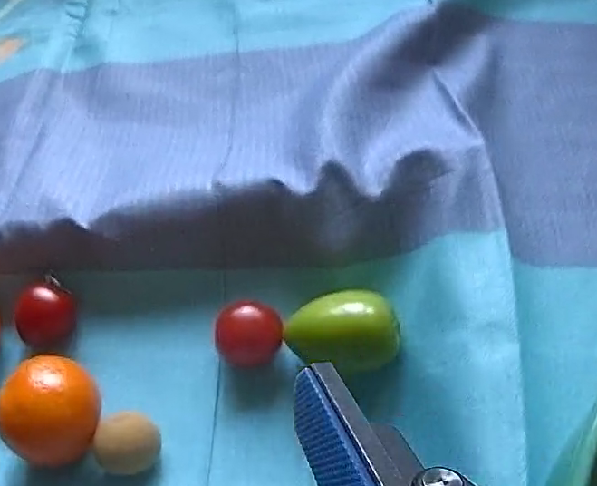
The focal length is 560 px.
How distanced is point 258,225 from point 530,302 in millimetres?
125

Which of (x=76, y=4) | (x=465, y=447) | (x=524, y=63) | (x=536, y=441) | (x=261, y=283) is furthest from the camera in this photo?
(x=76, y=4)

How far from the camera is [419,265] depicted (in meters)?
0.225

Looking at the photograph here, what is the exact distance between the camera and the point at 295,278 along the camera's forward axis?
240mm

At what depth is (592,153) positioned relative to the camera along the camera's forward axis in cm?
26.5

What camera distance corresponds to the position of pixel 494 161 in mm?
260

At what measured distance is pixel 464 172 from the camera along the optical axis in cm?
22.7

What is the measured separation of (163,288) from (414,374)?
116 mm

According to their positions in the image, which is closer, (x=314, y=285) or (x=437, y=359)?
(x=437, y=359)

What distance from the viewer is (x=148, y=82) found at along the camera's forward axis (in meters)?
0.317

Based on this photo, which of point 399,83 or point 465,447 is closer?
point 465,447

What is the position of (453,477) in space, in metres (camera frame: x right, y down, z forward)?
(0.027, 0.037, 0.084)

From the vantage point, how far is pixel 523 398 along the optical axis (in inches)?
7.08

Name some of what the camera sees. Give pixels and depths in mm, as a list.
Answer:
- green fruit (342, 331): 207 mm

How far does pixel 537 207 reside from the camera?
9.96 inches

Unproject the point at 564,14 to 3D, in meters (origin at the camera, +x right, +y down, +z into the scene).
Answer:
(0.182, -0.140, 0.313)

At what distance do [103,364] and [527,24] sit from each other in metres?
0.309

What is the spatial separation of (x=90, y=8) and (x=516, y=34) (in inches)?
11.56
